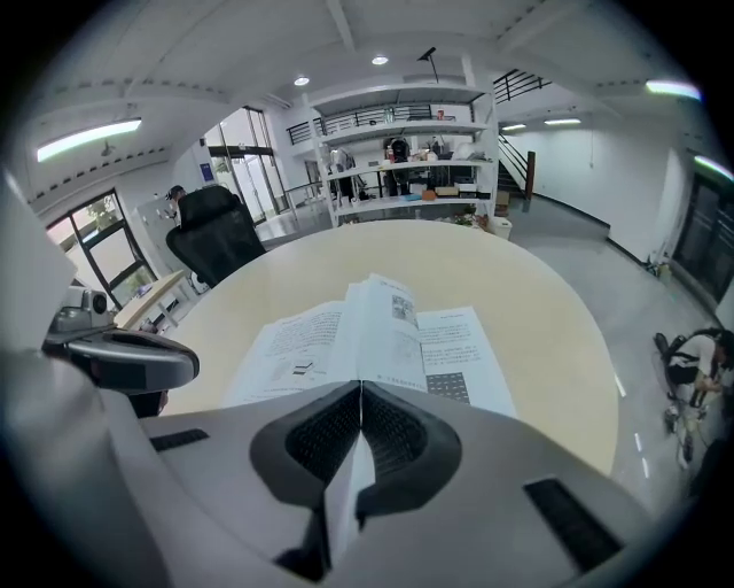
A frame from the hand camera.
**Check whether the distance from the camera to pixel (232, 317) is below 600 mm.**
yes

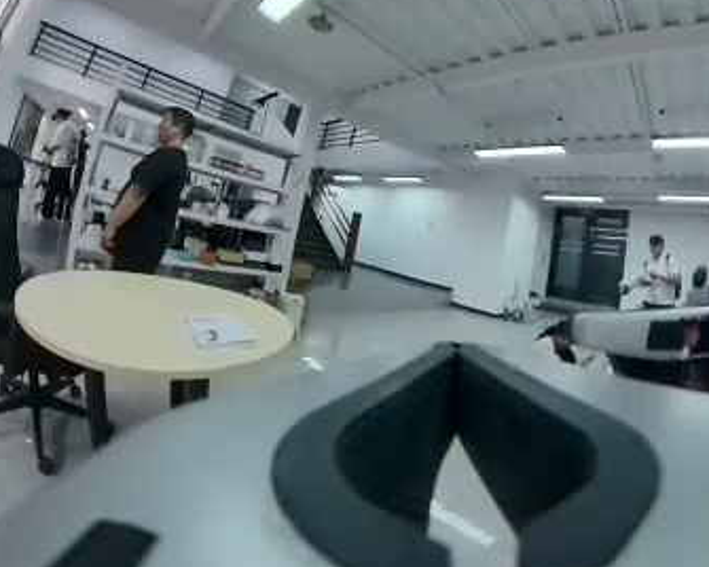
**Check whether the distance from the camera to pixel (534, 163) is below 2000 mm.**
no

